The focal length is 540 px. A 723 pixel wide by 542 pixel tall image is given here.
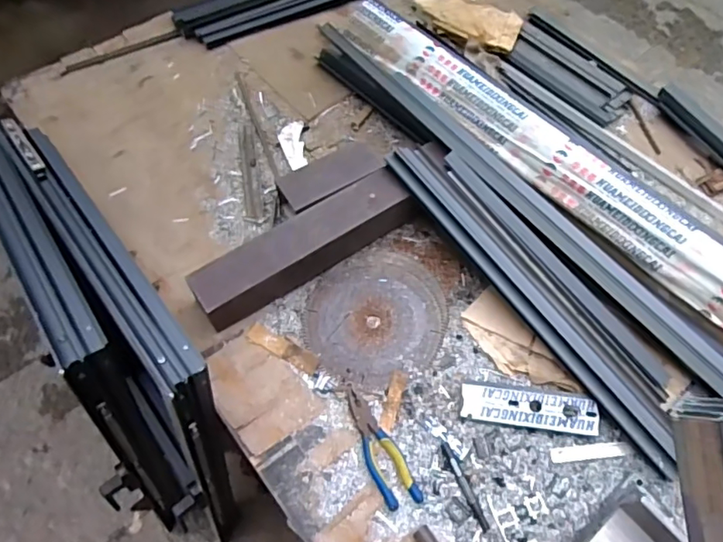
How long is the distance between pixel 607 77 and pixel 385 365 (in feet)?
2.641

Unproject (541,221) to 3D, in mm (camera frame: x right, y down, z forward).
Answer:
(317, -88, 932)

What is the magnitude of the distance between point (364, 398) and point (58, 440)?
1.073 metres

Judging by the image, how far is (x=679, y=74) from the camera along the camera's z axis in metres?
2.135

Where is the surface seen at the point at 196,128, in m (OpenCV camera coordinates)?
(-0.348, -0.303, 1.160)

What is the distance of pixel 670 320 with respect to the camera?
83.9 centimetres

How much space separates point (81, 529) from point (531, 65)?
1.567 m

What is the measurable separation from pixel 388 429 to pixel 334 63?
804mm

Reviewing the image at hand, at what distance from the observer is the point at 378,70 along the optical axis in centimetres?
112.8

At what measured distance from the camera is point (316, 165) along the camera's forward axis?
1033mm

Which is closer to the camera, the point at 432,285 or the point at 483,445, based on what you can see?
the point at 483,445

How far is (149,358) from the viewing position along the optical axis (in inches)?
27.21

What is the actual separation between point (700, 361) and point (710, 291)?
115 mm

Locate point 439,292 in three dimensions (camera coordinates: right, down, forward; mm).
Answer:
(142, 38, 963)

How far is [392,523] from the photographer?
0.762 meters

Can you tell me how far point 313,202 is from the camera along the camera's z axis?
968mm

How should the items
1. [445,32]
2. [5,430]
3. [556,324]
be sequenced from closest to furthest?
[556,324] < [445,32] < [5,430]

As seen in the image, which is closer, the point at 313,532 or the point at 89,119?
the point at 313,532

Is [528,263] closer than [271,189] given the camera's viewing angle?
Yes

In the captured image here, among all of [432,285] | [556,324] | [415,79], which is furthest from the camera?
[415,79]

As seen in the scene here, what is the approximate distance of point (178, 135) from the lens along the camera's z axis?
1.147 meters

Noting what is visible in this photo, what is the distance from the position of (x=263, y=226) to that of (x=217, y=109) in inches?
12.95

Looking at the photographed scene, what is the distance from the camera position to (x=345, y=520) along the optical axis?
0.763 metres
